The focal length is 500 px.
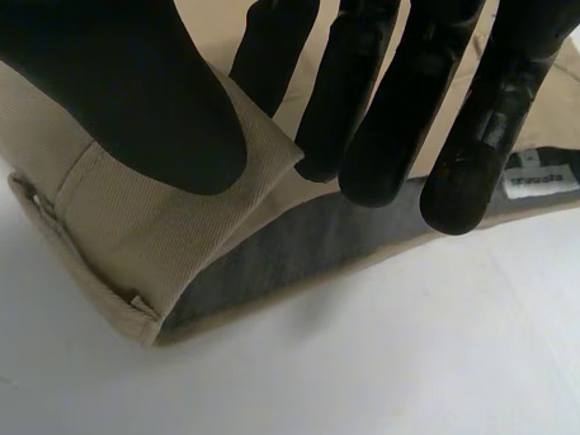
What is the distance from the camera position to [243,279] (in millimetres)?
169

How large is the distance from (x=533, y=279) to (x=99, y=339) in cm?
20.2

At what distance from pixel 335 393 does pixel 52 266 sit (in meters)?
0.097

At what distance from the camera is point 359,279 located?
191 millimetres

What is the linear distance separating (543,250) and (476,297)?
67 millimetres

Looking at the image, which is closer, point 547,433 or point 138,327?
point 138,327

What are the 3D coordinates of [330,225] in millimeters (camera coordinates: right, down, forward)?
(16, 3, 195)

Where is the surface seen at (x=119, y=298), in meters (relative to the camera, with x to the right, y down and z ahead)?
(-0.046, 0.022, 0.135)

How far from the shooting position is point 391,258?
0.666ft

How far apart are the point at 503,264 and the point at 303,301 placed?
0.115 meters

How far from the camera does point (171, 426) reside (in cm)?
13.9

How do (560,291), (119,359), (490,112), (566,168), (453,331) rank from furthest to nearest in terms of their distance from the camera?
(566,168), (560,291), (453,331), (119,359), (490,112)

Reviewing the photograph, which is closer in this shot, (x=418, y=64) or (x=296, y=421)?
(x=418, y=64)

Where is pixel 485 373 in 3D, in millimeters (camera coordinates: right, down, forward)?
(80, 64, 203)

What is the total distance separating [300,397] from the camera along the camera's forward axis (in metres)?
0.160

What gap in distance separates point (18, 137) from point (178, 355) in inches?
2.99

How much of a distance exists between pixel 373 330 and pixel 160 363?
0.259 ft

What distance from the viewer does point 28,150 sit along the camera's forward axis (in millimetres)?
137

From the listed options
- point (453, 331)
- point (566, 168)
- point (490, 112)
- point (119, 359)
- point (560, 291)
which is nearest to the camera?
point (490, 112)

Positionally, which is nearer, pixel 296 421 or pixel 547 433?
pixel 296 421

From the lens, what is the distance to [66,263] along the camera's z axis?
0.139m

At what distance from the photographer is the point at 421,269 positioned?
0.686 ft

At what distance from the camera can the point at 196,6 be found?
0.708 feet
